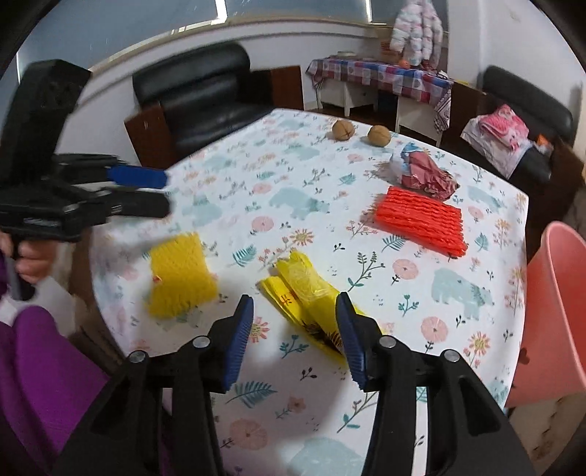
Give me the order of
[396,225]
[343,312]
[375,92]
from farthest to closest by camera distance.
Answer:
[375,92], [396,225], [343,312]

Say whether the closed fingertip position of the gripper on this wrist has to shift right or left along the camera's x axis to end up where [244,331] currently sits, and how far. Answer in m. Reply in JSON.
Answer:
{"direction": "left", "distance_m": 0.023}

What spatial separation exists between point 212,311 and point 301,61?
7.082ft

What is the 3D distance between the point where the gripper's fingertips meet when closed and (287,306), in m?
0.022

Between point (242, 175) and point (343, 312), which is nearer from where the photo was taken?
point (343, 312)

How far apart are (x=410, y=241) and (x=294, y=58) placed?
2059 millimetres

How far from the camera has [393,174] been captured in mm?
266

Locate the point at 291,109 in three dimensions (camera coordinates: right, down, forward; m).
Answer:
(-0.014, -0.710, 1.066)

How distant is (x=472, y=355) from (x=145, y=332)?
262mm

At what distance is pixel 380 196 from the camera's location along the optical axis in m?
0.240

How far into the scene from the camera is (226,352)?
7.2 cm

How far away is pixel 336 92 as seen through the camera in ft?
5.482

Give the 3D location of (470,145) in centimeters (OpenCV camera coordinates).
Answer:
(102.9, -56.2, 93.1)

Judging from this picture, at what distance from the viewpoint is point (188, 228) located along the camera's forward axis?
23.2cm

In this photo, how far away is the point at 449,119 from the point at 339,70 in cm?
100.2

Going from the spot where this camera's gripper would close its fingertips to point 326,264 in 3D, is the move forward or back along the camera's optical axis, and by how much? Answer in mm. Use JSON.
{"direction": "forward", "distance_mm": 59}

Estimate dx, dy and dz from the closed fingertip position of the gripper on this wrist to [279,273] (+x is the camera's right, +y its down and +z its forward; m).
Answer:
(-0.012, -0.013, 0.035)

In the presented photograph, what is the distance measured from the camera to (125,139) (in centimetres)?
109.3

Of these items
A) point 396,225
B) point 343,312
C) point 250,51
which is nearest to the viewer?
point 343,312

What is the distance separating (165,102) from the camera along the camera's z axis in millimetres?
1003

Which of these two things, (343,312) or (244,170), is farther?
(244,170)

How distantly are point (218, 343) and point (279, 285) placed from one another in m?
0.082

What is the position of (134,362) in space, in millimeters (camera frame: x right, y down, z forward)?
(-57, 43, 57)

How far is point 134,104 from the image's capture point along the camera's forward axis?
3.222 feet

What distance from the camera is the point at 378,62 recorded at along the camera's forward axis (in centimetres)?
125.1

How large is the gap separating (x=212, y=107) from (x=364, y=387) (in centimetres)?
147.1

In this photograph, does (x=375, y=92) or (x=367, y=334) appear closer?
(x=367, y=334)
